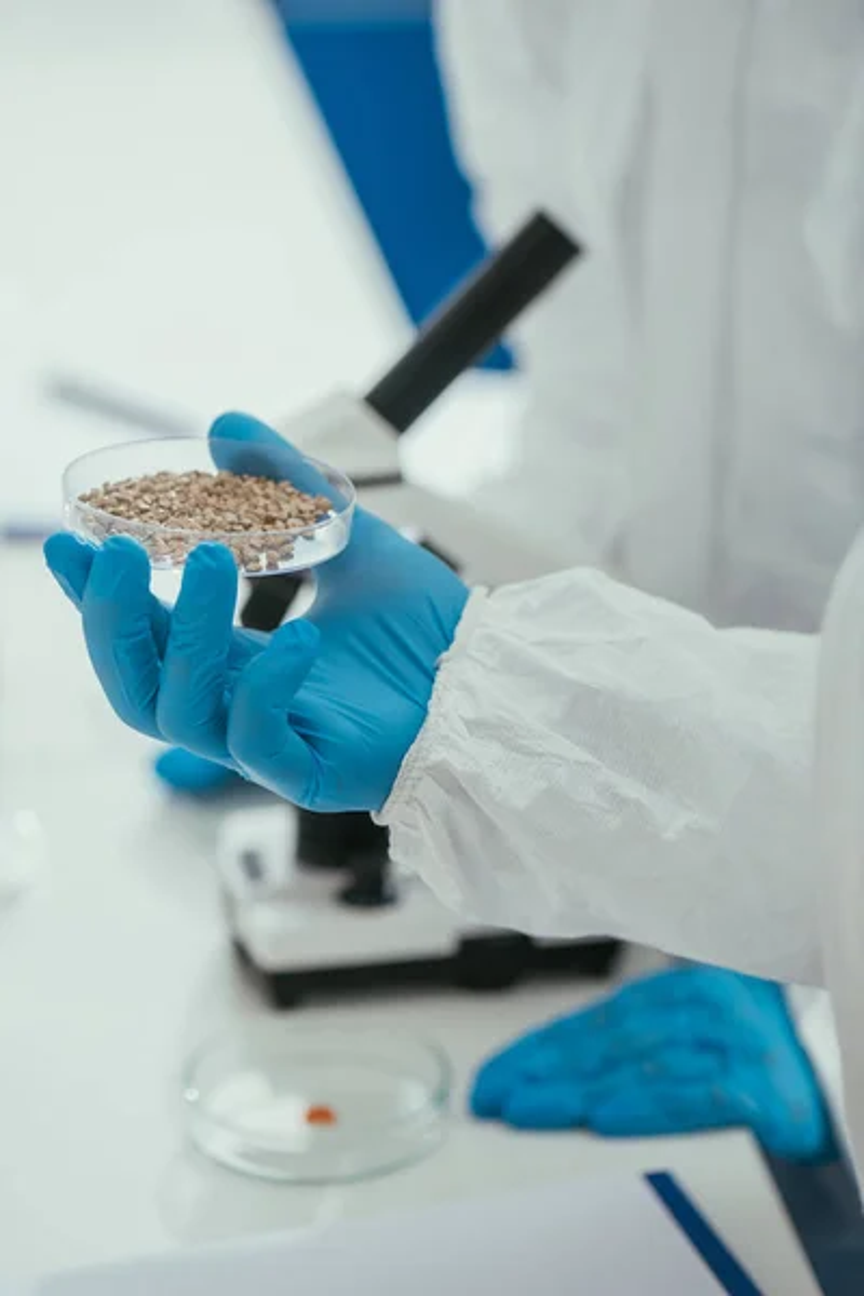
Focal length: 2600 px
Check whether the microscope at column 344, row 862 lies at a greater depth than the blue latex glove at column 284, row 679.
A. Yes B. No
A

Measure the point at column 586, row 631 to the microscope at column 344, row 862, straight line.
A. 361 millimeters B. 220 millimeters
B

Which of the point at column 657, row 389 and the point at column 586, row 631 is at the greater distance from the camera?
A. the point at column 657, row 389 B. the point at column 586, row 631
A

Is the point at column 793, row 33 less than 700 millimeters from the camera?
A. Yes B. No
B

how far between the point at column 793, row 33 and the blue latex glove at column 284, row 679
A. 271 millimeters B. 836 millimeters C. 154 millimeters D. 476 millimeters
D

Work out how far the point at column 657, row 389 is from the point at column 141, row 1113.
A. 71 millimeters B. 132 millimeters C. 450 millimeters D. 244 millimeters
C

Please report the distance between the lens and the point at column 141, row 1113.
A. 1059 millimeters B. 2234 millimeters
A

